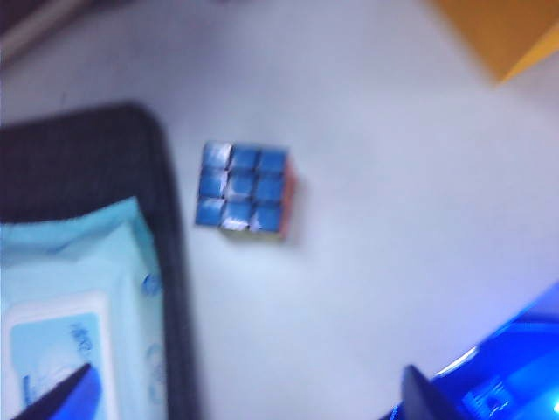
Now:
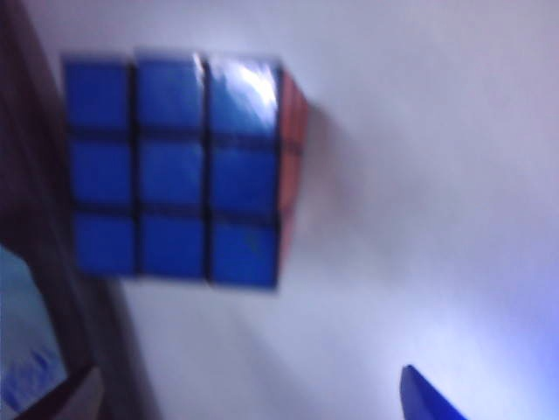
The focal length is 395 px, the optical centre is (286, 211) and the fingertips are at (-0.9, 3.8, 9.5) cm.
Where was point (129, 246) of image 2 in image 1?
[220, 212]
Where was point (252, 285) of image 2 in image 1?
[268, 231]
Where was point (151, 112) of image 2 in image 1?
[236, 163]
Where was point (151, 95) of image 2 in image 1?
[237, 157]
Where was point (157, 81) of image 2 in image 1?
[240, 152]
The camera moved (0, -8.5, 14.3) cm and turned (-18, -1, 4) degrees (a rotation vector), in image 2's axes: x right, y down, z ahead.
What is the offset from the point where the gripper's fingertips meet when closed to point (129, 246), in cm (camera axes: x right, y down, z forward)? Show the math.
In image 1: (220, 212)
Lens distortion: small
Without the rotation = (220, 212) rotated by (18, 1, -4) degrees = (220, 89)
Parallax in y = 89 - 246 = -157 px
Pixels from centre = 89 - 211 = -122 px
Depth = (focal length · move down - pixels from centre · move ahead) / parallax = (395 · (-8.5) - (-122) · 14.3) / (-157) = (-3357.5 - (-1744.6)) / (-157) = -1612.9 / (-157) = 10.3 cm
Right of the camera = (x - centre x) · depth / focal length = (129 - 286) · 10.3 / 395 = -4.1 cm
Down from the camera = (y - centre y) · depth / focal length = (246 - 211) · 10.3 / 395 = 0.9 cm
From the fingertips = (right, down, depth) - fingertips = (-4.1, 0.9, 10.3) - (-0.9, 3.8, 9.5) = (-3.2, -2.9, 0.8) cm
Would closing now pinch that exact spot? no
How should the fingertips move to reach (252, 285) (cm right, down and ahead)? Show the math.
In image 1: (268, 231)
Lens distortion: small
Without the rotation = (268, 231) rotated by (18, 1, -4) degrees = (271, 106)
Parallax in y = 106 - 285 = -179 px
Pixels from centre = 106 - 211 = -105 px
Depth = (focal length · move down - pixels from centre · move ahead) / parallax = (395 · (-8.5) - (-105) · 14.3) / (-179) = (-3357.5 - (-1501.5)) / (-179) = -1856 / (-179) = 10.4 cm
Right of the camera = (x - centre x) · depth / focal length = (252 - 286) · 10.4 / 395 = -0.9 cm
Down from the camera = (y - centre y) · depth / focal length = (285 - 211) · 10.4 / 395 = 1.9 cm
From the fingertips = (right, down, depth) - fingertips = (-0.9, 1.9, 10.4) - (-0.9, 3.8, 9.5) = (0.0, -1.9, 0.9) cm
Would closing now pinch that exact spot? no
